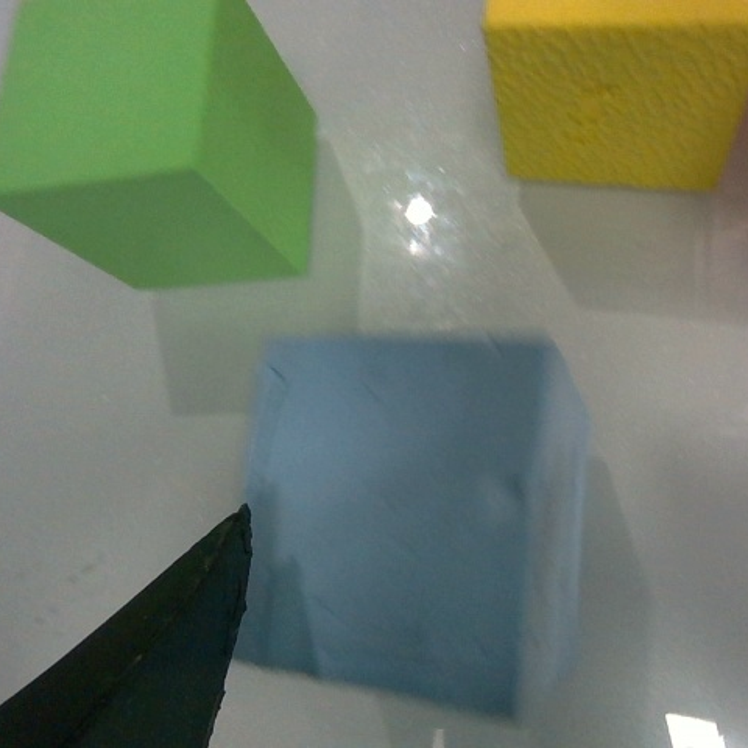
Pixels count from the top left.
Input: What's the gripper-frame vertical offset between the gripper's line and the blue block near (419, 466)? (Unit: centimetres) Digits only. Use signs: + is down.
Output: -0.4
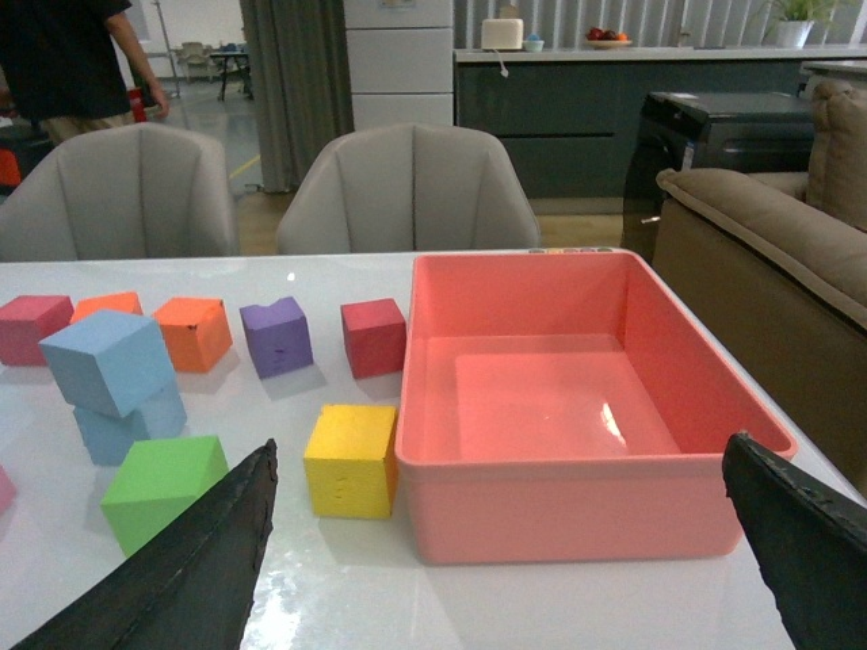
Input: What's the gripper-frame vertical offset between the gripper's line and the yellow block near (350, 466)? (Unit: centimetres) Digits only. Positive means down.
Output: 20.6
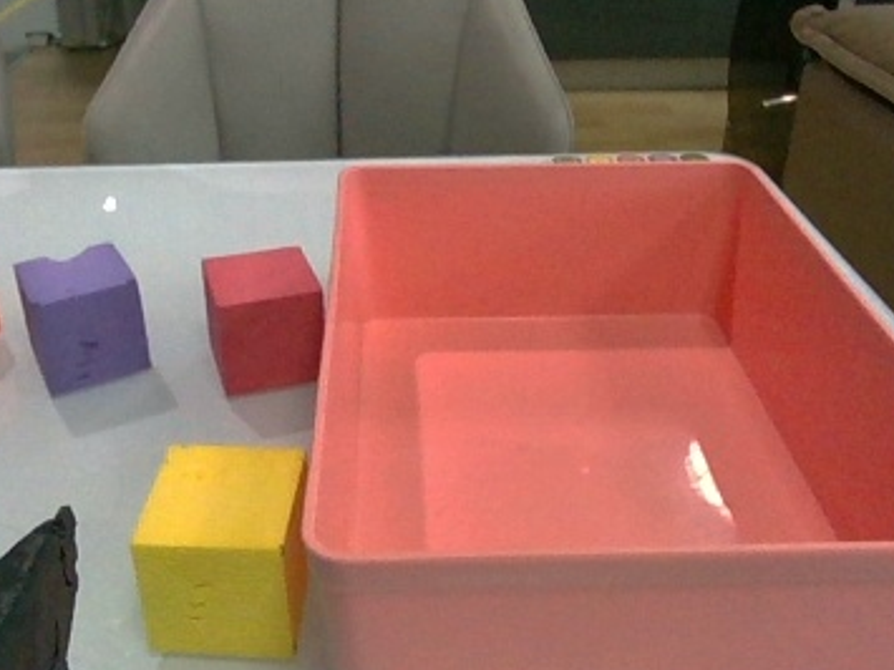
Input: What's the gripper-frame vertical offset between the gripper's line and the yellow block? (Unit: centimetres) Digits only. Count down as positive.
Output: 20.4
